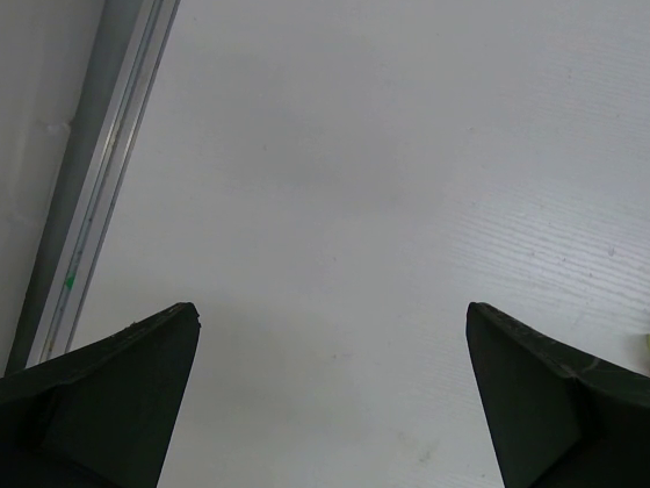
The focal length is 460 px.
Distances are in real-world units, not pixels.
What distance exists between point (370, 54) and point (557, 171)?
0.537ft

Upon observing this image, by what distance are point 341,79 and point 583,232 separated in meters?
0.210

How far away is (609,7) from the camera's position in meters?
0.329

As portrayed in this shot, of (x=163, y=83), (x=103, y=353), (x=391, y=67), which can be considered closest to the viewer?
(x=103, y=353)

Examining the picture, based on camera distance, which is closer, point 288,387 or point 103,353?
point 103,353

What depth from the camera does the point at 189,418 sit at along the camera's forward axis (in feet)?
1.110

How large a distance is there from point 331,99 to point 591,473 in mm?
316

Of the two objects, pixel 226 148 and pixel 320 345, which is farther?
pixel 226 148

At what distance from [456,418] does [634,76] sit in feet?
0.916

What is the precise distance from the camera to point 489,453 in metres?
0.309

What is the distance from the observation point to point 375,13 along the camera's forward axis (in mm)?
351

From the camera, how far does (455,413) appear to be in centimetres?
31.4

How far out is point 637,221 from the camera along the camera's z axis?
31.1 centimetres

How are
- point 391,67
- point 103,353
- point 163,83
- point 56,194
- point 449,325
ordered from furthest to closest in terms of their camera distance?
point 56,194 → point 163,83 → point 391,67 → point 449,325 → point 103,353

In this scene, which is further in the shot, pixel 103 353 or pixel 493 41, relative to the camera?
pixel 493 41

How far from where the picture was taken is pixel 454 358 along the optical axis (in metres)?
0.318

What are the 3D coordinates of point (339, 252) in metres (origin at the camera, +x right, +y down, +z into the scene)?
(0.011, 0.007, 0.336)

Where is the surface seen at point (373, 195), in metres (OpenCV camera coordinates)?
(0.036, -0.035, 0.337)

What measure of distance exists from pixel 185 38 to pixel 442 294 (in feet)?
0.924

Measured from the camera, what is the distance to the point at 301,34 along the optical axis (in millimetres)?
357

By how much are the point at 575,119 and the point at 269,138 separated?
226 mm

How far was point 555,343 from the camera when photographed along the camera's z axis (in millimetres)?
101

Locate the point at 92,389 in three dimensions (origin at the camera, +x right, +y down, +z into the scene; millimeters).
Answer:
(-47, 29, 92)
